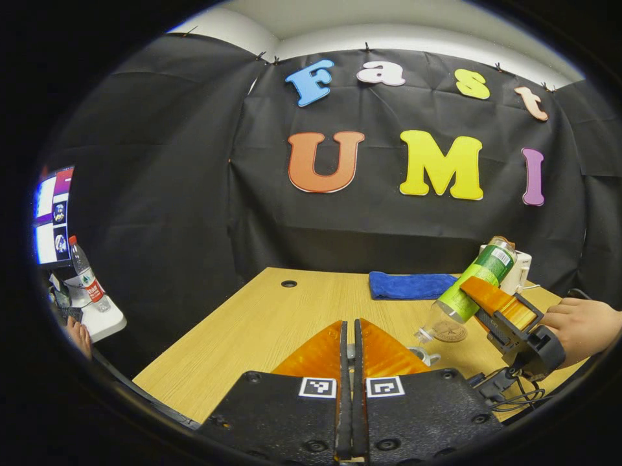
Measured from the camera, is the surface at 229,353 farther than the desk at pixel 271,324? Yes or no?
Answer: no
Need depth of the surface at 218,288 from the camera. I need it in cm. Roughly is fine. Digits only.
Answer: 78
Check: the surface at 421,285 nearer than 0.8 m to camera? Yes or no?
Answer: yes
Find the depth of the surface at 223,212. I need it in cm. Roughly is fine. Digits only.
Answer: 80
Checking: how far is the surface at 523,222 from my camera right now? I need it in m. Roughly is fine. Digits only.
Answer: 0.49
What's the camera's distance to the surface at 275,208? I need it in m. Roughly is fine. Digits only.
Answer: 0.79
